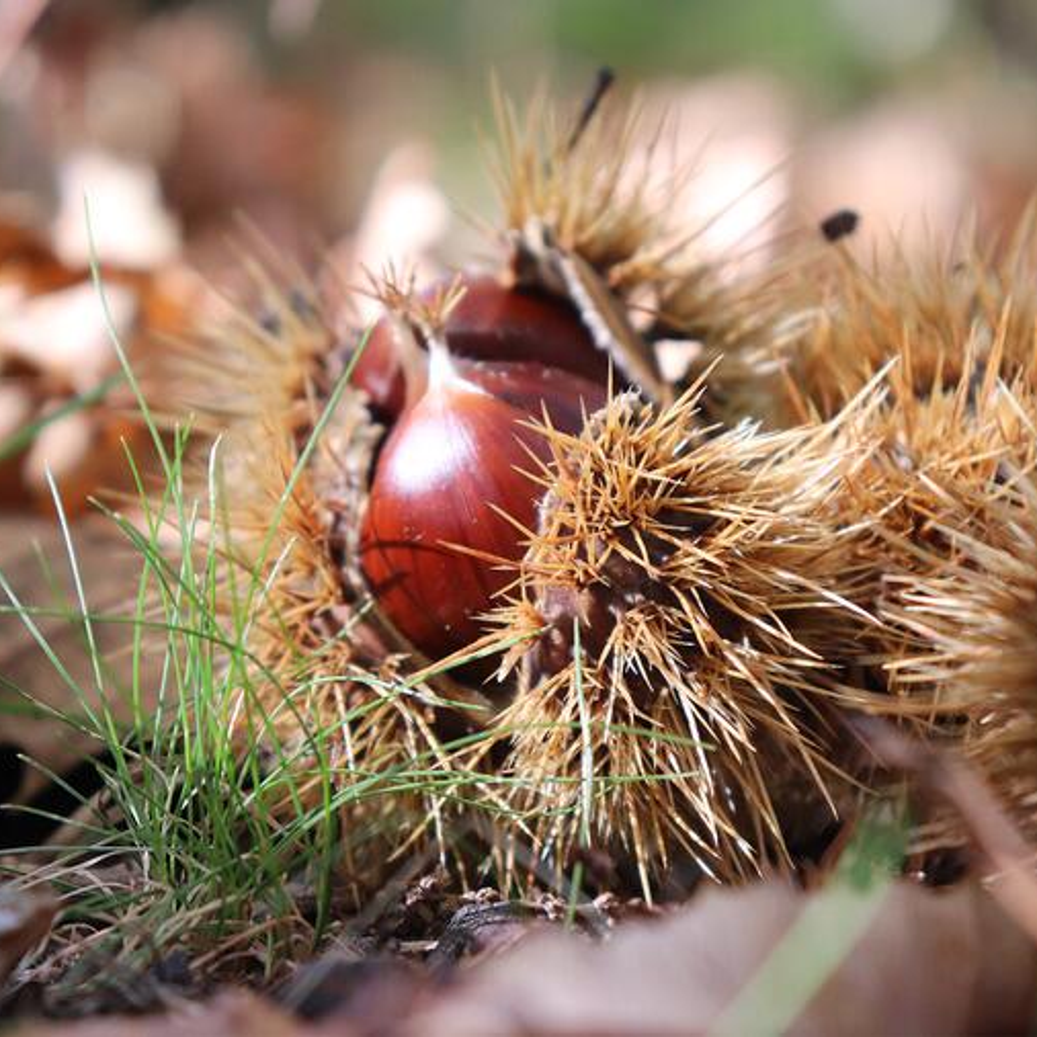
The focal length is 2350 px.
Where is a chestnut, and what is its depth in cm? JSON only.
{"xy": [464, 490], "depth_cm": 21.2}
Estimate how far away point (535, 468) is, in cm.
21.5
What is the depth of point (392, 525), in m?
0.22
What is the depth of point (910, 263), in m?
0.24
